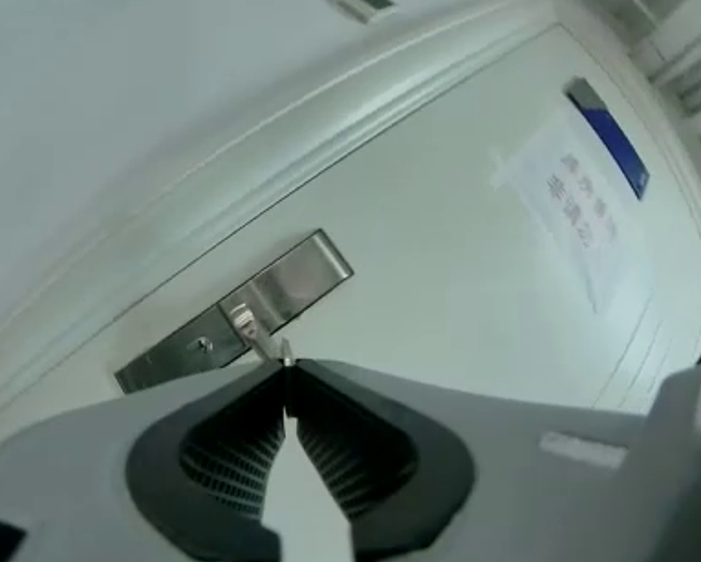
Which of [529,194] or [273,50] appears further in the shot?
[529,194]

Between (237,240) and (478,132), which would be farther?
(478,132)

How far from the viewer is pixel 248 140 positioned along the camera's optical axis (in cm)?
29.5

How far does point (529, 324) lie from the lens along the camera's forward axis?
0.383 m

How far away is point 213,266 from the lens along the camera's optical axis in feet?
0.987

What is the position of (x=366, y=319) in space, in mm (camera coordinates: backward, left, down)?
(-337, -20, 45)

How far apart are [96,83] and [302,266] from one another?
475mm

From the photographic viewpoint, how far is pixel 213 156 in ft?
0.933

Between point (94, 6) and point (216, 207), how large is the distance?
24.69 inches

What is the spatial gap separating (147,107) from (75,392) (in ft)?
1.416

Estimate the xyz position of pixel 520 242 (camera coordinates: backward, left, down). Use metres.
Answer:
(-0.387, -0.247, -0.047)

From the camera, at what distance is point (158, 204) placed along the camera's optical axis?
271mm

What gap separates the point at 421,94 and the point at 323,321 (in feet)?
1.172

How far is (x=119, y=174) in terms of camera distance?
271 mm

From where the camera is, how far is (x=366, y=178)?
0.345 metres

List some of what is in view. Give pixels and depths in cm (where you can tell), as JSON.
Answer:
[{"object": "small silver key", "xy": [279, 356]}, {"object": "lock plate", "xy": [291, 290], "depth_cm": 31.7}]

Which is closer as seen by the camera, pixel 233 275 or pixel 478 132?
pixel 233 275

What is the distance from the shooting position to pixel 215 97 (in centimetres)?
30.3
